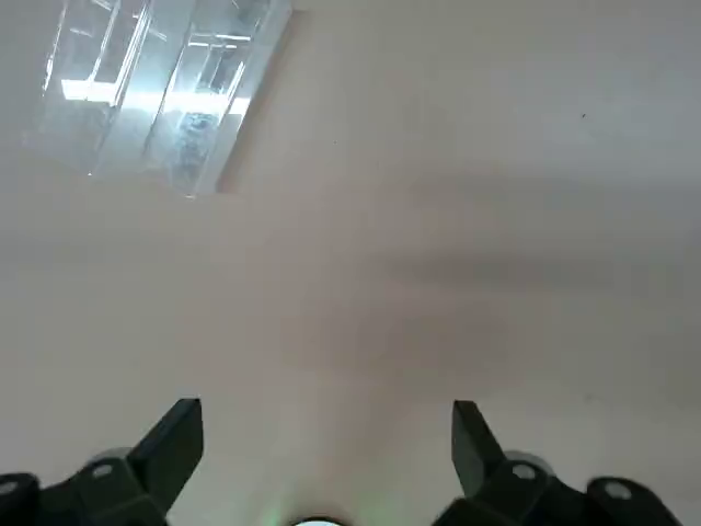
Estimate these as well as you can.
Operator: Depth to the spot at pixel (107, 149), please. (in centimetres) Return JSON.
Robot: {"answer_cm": 52.2}
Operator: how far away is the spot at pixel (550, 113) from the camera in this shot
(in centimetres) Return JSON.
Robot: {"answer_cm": 50.6}
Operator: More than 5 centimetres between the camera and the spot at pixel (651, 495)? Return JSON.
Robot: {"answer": true}
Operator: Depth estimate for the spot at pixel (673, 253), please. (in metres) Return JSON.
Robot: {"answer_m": 0.549}
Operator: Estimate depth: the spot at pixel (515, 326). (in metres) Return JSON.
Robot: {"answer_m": 0.578}
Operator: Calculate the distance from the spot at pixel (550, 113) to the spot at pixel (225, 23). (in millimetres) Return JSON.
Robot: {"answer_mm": 395}
